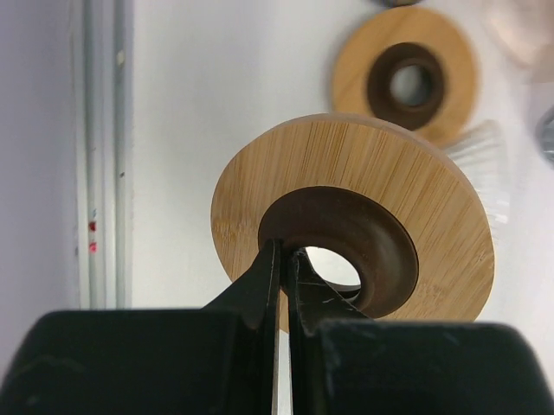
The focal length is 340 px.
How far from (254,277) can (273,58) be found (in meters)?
0.22

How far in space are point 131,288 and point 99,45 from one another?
0.698ft

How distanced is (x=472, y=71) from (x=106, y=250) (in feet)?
1.17

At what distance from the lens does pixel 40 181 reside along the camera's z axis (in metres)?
0.27

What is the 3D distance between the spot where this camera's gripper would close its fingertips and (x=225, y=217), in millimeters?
31

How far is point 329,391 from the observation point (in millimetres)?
30

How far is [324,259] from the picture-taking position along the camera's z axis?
0.981ft

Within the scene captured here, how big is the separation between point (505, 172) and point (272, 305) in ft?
0.98

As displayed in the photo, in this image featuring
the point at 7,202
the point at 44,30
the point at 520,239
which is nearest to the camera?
the point at 7,202

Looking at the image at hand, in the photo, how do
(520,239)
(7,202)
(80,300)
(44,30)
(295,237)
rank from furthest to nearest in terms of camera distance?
(80,300) → (520,239) → (44,30) → (7,202) → (295,237)

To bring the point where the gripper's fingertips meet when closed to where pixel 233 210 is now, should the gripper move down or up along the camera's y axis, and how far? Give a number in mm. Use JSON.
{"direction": "up", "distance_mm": 18}

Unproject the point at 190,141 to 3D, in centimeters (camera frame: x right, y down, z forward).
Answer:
(-7.6, -5.5, 27.9)

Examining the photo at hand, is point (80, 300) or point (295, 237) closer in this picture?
point (295, 237)

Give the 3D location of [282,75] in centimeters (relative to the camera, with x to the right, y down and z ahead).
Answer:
(0.1, -10.7, 27.2)

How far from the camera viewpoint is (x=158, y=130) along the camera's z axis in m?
0.28

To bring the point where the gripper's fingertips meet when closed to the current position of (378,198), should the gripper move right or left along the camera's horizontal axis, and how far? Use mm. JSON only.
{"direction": "right", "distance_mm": 34}

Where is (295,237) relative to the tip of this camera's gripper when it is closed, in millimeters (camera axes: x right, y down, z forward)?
(5, -8, -16)

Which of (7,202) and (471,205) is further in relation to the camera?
(7,202)

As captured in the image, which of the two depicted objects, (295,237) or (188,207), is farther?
(188,207)

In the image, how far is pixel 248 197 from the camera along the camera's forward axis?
0.14 meters

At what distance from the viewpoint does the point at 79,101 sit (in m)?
0.30

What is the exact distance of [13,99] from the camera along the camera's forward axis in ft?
0.77

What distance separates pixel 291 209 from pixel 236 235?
0.114 feet

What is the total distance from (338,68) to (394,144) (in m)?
0.17

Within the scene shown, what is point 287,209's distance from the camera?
0.14 m

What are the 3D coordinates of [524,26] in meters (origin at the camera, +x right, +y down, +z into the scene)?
(0.198, -0.149, 0.273)

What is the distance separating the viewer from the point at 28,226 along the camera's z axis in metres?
0.26
